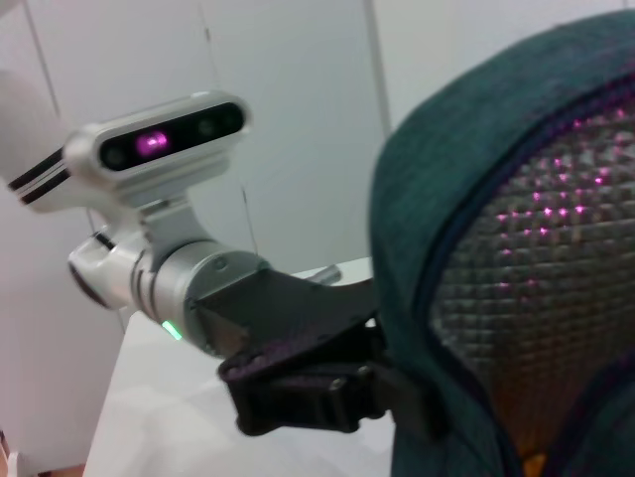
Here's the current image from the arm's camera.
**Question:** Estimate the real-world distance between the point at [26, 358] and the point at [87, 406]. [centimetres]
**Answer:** 20.5 cm.

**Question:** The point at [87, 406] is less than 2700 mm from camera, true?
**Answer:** Yes.

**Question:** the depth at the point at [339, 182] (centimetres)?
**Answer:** 137.9 cm.

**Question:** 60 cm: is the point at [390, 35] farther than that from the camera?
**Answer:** Yes.

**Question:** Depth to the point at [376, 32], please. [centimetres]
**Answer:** 124.9 cm.

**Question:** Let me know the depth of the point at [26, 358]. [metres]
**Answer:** 1.557 m.

